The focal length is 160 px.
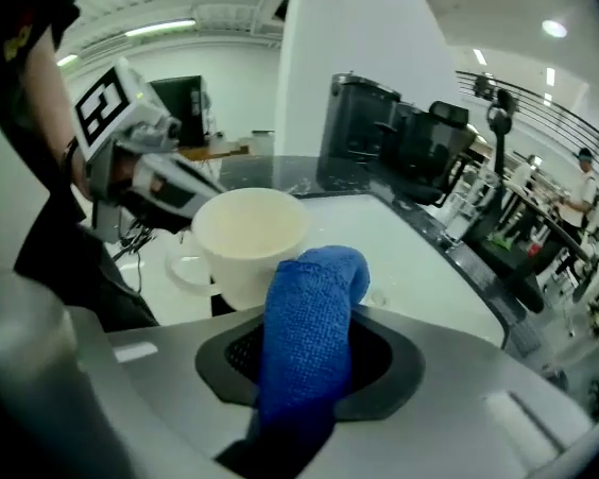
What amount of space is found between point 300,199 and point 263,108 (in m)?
4.253

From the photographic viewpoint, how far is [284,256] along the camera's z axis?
10.7 cm

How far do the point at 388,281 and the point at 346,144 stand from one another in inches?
42.20

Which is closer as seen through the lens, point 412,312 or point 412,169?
point 412,312

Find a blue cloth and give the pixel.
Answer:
(310, 322)

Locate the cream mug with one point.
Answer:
[249, 234]

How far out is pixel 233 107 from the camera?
2.876 meters

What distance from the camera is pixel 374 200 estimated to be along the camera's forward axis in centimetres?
39.0

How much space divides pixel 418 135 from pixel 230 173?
1429mm

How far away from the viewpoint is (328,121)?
1.002 m

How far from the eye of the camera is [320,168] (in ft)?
1.539

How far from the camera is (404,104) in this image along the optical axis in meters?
1.014

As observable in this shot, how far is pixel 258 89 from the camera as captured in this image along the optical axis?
279.5cm

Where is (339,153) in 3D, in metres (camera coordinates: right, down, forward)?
(0.297, -0.654, 1.089)

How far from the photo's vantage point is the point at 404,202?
0.380 meters

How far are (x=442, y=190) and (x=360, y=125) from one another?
2.579 ft

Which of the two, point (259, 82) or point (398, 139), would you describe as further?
point (259, 82)

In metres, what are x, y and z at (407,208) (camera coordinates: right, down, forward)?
(0.280, -0.077, 0.358)

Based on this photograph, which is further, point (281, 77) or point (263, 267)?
point (281, 77)
